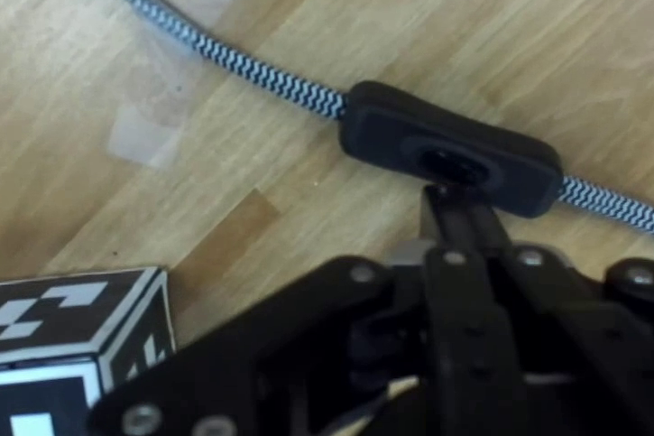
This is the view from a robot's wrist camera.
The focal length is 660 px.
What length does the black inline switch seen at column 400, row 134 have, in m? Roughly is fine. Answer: around 0.06 metres
